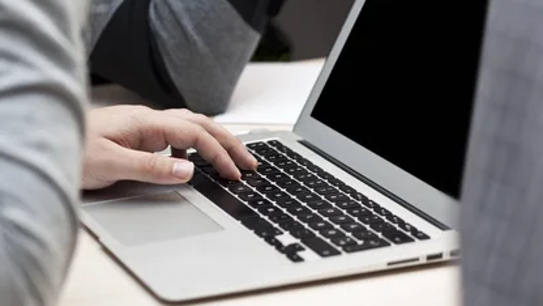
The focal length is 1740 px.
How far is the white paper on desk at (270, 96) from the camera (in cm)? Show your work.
Edge pixels: (216, 119), (324, 59)
Physical size ≈ 11.9 cm
Size in the image = √((324 - 216)² + (119 - 59)²) = 124 px
Distance = focal length · physical size / size in the image = 1740 · 11.9 / 124 = 167.0 cm
